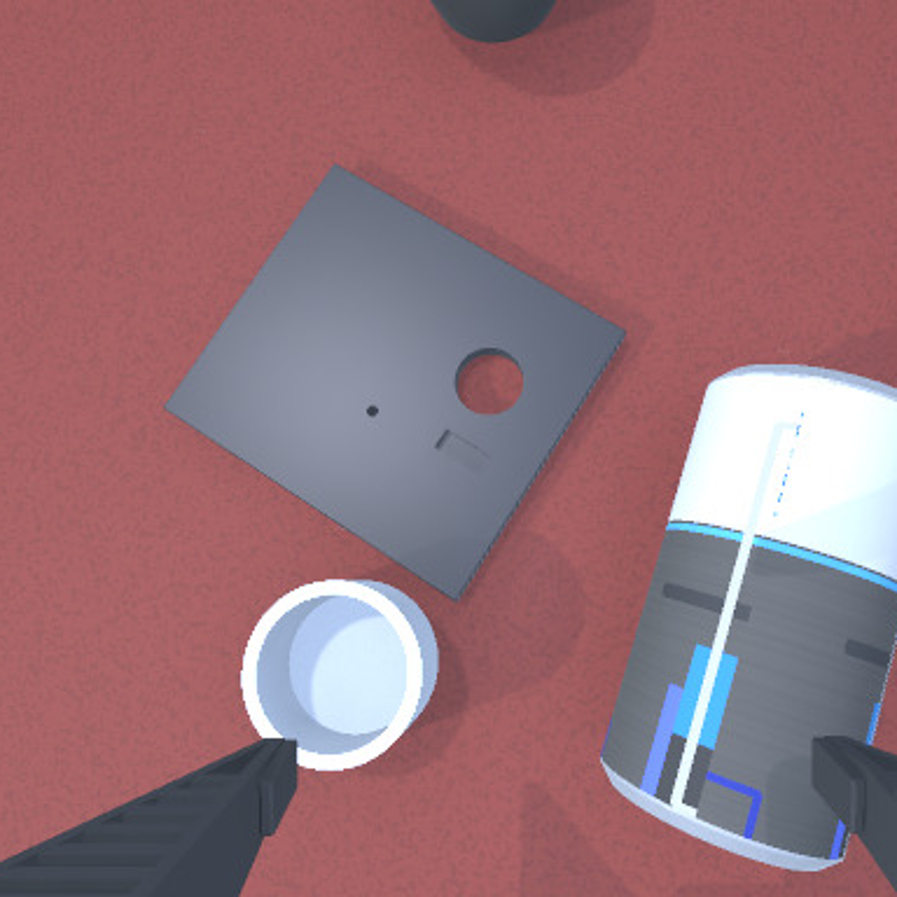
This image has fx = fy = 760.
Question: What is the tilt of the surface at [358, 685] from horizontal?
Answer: 0°

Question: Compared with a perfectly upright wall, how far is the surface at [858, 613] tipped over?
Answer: 67°

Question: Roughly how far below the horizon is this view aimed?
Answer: 78°

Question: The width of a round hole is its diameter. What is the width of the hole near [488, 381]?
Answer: 0.9 in

